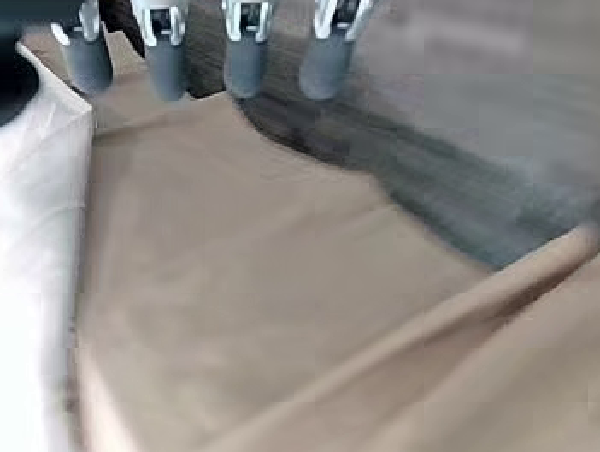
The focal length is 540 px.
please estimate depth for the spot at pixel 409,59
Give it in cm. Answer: That's 82.4 cm.
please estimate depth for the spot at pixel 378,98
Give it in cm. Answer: That's 88.4 cm.
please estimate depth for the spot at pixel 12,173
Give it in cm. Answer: That's 49.2 cm.
